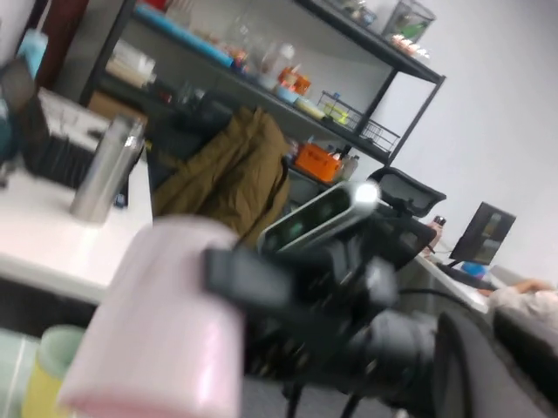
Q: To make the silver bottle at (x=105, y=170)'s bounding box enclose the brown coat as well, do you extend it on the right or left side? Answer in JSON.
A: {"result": "right"}
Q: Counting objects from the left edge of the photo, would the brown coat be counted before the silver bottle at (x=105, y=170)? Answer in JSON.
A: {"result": "no"}
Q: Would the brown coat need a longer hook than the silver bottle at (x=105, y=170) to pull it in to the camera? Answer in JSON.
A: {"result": "yes"}
